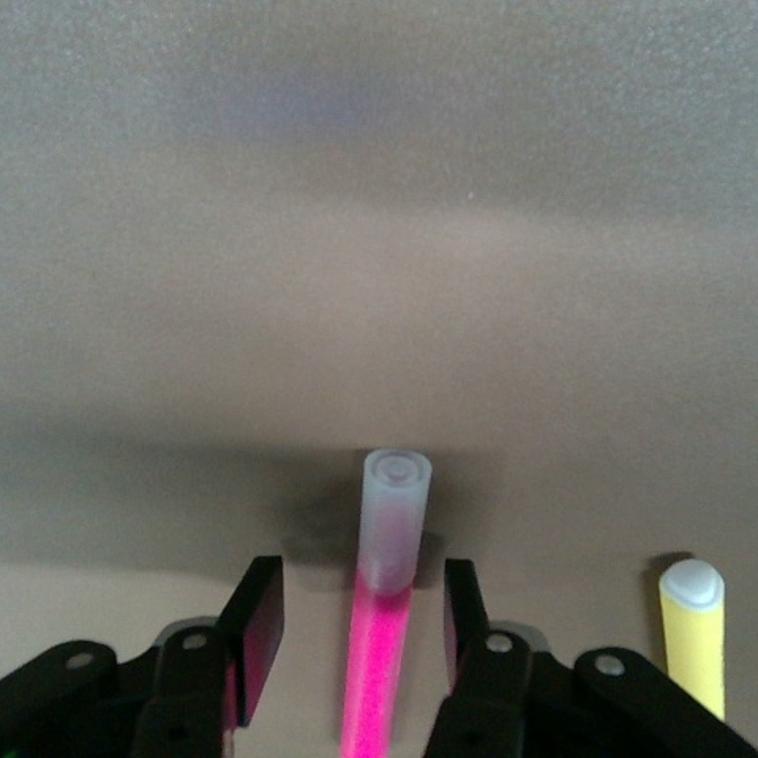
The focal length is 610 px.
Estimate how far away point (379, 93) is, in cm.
10.5
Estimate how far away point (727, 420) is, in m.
0.141
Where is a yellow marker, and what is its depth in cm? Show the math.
Pixel: (690, 585)
Edge pixels: (665, 639), (722, 639)
Apparent size = 722 − 665 = 57 px
Physical size ≈ 1.5 cm
Distance = focal length × physical size / apparent size = 610 × 1.5 / 57 = 16.1 cm
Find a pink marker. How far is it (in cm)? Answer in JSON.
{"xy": [397, 474], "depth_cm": 14.0}
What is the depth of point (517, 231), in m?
0.118
